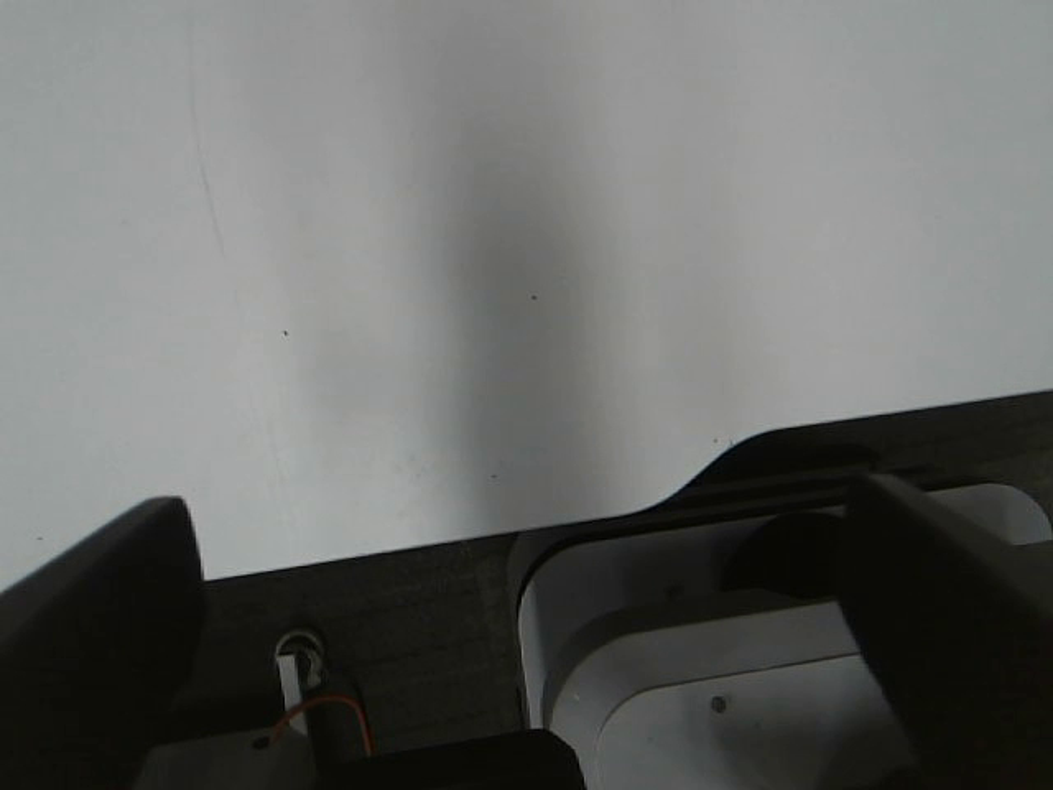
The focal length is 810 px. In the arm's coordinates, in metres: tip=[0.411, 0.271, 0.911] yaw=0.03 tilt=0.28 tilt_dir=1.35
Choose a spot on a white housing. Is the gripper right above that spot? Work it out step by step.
White housing: pixel (708, 692)
Spot straight below the gripper: (478, 397)
Gap right in the picture ≈ 0.150 m
Gap up in the picture ≈ -0.206 m
Picture right, in the arm's axes = (cos(yaw), sin(yaw)) = (cos(0.03), sin(0.03)) = (1.000, 0.030)
Picture up, in the arm's axes = (-sin(yaw), cos(yaw)) = (-0.030, 1.000)
Move = gap right × picture right + gap up × picture up = 0.150 × (1.000, 0.030) + (-0.206) × (-0.030, 1.000) = (0.156, -0.201) m
New position = tip + move = (0.411, 0.271) + (0.156, -0.201) = (0.567, 0.070) m
Length of the move = √(0.156² + (-0.201)²) = 0.254 m
Lined up (within 0.02 m)? 0.254 ≥ 0.02, so no
